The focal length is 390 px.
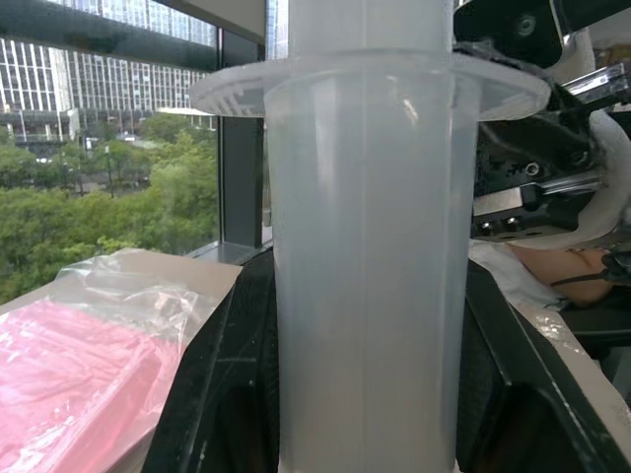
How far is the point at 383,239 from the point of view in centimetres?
5.8

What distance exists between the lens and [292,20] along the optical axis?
6.5 centimetres

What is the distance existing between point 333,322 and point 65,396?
32.8cm

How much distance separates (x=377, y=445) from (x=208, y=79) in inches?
2.63

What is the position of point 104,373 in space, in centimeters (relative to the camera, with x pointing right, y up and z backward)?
(-18.3, -11.6, -32.6)

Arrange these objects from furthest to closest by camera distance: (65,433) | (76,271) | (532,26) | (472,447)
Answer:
(76,271) → (65,433) → (532,26) → (472,447)

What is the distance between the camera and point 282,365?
0.067 m

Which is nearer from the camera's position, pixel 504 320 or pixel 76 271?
pixel 504 320

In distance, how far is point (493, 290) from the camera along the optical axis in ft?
0.222

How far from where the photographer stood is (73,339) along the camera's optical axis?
14.40 inches

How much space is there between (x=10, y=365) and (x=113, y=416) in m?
0.114

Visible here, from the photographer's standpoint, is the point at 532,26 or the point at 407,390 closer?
the point at 407,390

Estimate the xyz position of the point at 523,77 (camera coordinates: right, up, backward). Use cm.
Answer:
(3.2, 2.5, -6.1)

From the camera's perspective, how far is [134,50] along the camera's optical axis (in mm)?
946

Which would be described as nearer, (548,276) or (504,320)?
(504,320)

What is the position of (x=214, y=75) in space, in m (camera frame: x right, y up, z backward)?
(-0.017, 0.027, -0.063)

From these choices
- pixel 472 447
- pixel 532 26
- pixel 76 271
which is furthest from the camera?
pixel 76 271

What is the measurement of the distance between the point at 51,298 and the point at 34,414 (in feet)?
0.616

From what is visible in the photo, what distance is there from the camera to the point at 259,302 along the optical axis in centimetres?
6.6

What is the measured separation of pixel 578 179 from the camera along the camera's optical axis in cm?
12.1

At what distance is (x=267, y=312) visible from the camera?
2.52 inches

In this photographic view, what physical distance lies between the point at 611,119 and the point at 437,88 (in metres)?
0.119

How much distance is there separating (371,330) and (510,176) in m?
0.094
